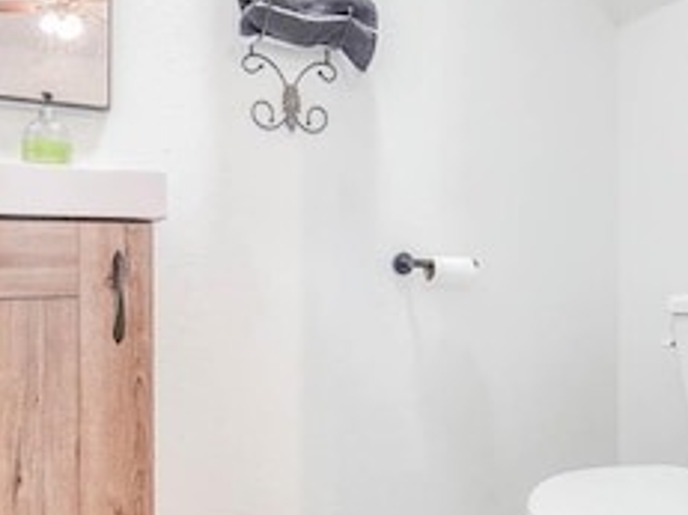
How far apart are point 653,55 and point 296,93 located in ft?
3.12

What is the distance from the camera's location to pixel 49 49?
103 centimetres

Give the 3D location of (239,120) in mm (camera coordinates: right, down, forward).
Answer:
(-221, -260, 1208)

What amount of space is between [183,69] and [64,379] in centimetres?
74

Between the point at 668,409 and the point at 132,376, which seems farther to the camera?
the point at 668,409

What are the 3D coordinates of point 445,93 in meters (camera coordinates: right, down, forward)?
(0.21, -0.36, 1.45)

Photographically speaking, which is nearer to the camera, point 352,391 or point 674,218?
point 352,391

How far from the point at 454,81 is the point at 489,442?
839 mm

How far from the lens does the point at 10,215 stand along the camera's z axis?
1.93 feet

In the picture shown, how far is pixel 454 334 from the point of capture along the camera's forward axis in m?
1.43

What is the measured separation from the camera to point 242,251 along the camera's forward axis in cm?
119

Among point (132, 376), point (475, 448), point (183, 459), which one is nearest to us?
point (132, 376)

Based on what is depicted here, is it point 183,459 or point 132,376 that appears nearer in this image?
point 132,376

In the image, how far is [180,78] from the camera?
3.80 ft

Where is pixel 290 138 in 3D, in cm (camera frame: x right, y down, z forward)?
(-13, -23, 125)

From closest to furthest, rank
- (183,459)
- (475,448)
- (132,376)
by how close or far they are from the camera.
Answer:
(132,376), (183,459), (475,448)

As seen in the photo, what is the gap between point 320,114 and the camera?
4.23 feet

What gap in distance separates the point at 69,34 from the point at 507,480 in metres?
1.34

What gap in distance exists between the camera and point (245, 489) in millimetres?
1161

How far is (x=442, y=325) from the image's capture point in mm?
1411

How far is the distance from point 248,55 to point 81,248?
0.71m

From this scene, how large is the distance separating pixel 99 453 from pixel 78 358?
0.10 m

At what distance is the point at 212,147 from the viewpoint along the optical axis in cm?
118
